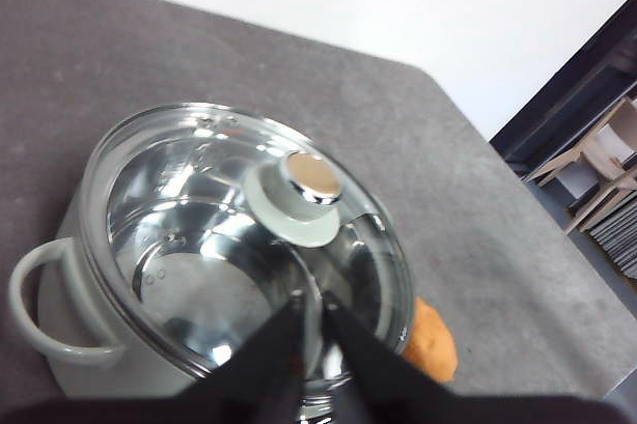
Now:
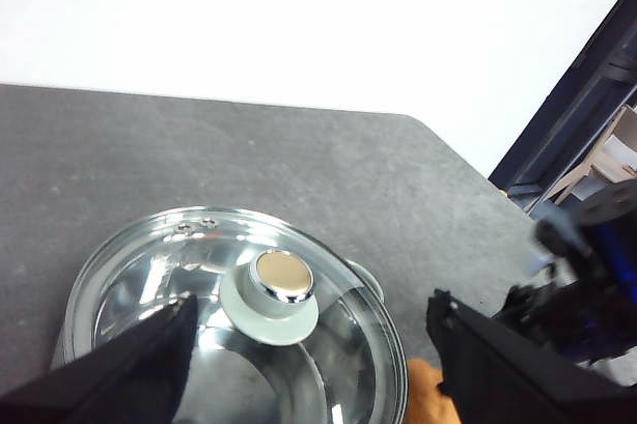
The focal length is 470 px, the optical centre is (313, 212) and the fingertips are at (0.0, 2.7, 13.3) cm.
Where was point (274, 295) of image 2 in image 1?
[301, 194]
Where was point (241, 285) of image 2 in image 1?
[266, 182]
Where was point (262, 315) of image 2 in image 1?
[286, 214]
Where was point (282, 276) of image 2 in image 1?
[311, 177]
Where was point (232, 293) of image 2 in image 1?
[257, 190]
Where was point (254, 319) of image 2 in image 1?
[278, 217]
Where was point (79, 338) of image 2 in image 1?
[95, 207]
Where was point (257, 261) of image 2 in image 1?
[287, 159]
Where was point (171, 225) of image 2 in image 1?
[193, 118]
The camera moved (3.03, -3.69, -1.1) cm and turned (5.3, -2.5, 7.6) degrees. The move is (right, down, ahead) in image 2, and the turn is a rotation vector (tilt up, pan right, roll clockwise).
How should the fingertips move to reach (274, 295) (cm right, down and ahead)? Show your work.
In image 1: (301, 194)
Lens distortion: small
Without the rotation = (301, 194) rotated by (-5.3, 2.5, -7.6) degrees = (322, 238)
Shift in y = 238 - 295 = -57 px
Pixels from centre = 238 - 212 = 26 px
Depth = (focal length * move down - pixels from centre * move ahead) / shift = (470 * (-3.69) - 26 * (-1.1)) / (-57) = (-1734.3 - (-28.6)) / (-57) = -1705.7 / (-57) = 29.9 cm
Right of the camera = (x - centre x) * depth / focal length = (274 - 313) * 29.9 / 470 = -2.5 cm
Down from the camera = (y - centre y) * depth / focal length = (295 - 212) * 29.9 / 470 = 5.3 cm
From the fingertips = (right, down, depth) - fingertips = (-2.5, 5.3, 29.9) - (0.0, 2.7, 13.3) = (-2.5, 2.6, 16.6) cm
Between the fingers? no
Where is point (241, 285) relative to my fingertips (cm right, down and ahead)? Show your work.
In image 1: (266, 182)
Lens distortion: small
Without the rotation = (266, 182) rotated by (-5.3, 2.5, -7.6) degrees = (286, 231)
Shift in y = 231 - 285 = -54 px
Pixels from centre = 231 - 212 = 19 px
Depth = (focal length * move down - pixels from centre * move ahead) / shift = (470 * (-3.69) - 19 * (-1.1)) / (-54) = (-1734.3 - (-20.9)) / (-54) = -1713.4 / (-54) = 31.7 cm
Right of the camera = (x - centre x) * depth / focal length = (241 - 313) * 31.7 / 470 = -4.9 cm
Down from the camera = (y - centre y) * depth / focal length = (285 - 212) * 31.7 / 470 = 4.9 cm
From the fingertips = (right, down, depth) - fingertips = (-4.9, 4.9, 31.7) - (0.0, 2.7, 13.3) = (-4.9, 2.2, 18.4) cm
Between the fingers? no
